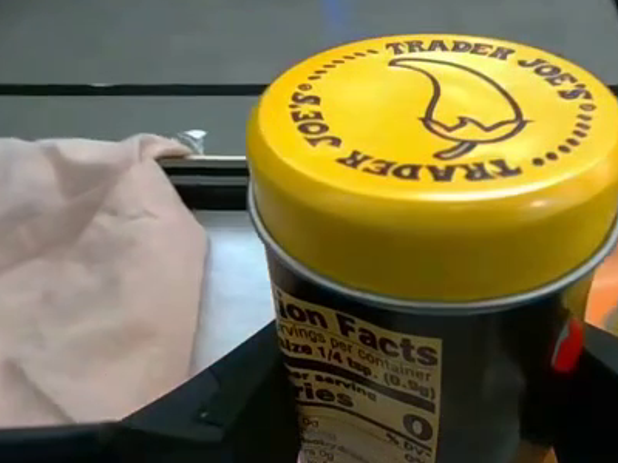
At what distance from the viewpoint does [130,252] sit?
227 millimetres

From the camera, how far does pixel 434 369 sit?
6.4cm

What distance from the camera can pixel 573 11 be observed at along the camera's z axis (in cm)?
192.7

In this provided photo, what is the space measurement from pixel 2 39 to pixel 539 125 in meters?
2.749

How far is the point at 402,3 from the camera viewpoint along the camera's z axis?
2.121 meters

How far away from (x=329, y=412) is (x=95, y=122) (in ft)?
6.371

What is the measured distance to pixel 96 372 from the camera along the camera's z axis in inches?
7.65

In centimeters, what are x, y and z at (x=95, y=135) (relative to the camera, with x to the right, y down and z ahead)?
(-70.3, -32.1, 178.7)

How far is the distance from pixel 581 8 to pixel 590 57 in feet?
1.206

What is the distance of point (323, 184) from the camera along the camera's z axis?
5.6cm

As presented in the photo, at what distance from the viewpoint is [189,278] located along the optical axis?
0.747ft

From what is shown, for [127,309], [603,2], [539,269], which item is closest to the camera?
[539,269]

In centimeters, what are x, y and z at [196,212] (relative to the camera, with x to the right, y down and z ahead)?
(-5.8, -1.0, 27.9)

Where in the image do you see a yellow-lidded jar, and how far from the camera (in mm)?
[439,161], 57 mm

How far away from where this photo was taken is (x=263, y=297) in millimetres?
238

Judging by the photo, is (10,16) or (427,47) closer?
(427,47)

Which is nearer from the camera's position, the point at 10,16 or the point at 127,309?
the point at 127,309

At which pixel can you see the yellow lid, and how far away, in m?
(441, 226), 0.052 m
